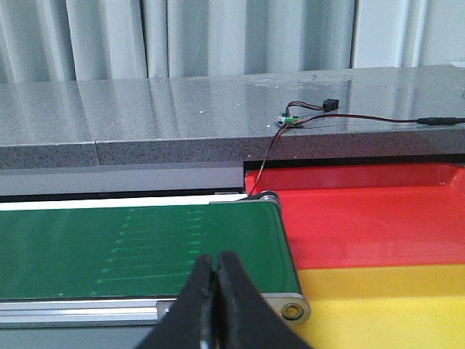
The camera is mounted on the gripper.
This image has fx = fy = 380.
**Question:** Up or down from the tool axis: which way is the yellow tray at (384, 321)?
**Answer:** down

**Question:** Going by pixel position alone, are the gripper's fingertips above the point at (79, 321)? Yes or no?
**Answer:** yes

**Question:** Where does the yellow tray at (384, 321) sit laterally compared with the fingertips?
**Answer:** right 149 millimeters

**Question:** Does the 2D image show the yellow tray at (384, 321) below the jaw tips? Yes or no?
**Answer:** yes

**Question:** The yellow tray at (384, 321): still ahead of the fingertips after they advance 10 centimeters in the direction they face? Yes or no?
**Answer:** yes

